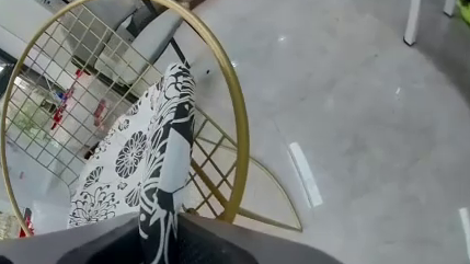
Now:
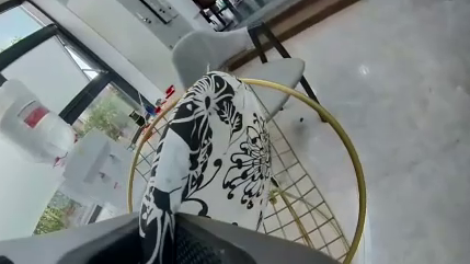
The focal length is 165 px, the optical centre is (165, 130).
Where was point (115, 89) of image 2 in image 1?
[24, 81]
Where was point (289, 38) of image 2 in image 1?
[197, 6]
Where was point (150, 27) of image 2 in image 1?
[49, 8]
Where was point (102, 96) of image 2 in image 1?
[9, 91]
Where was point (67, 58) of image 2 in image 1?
out of view
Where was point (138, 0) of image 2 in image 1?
out of view
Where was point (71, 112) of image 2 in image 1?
out of view
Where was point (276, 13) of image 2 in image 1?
out of view
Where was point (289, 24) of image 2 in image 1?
out of view
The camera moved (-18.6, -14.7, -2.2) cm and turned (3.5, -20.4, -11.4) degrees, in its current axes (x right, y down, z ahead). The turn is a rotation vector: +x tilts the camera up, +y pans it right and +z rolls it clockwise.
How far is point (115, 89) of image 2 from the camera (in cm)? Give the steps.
In image 1: (24, 81)
Lens distortion: too large to triangulate
Depth by eye ~ 187.8 cm
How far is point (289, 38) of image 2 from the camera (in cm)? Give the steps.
In image 1: (197, 6)
Lens distortion: too large to triangulate
Depth by eye ~ 136.8 cm
